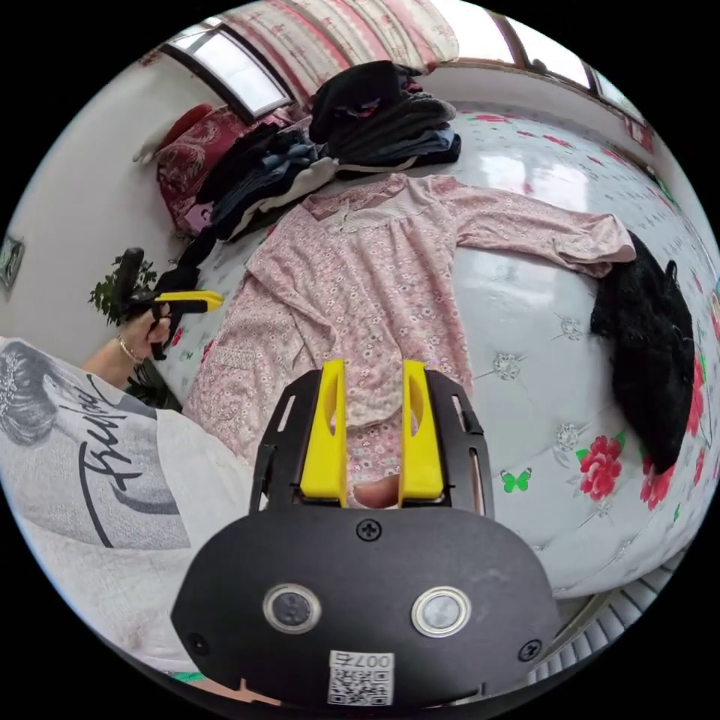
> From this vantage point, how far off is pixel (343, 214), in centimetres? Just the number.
42.5
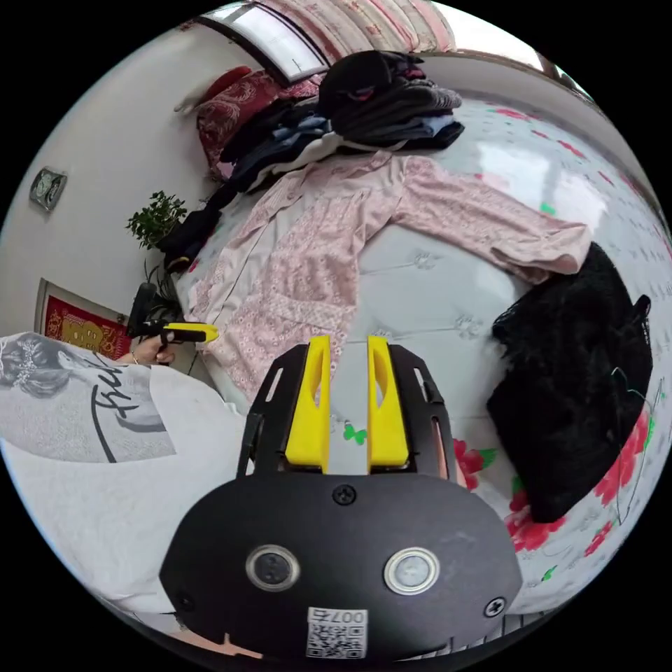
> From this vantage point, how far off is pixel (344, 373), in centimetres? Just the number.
28.9
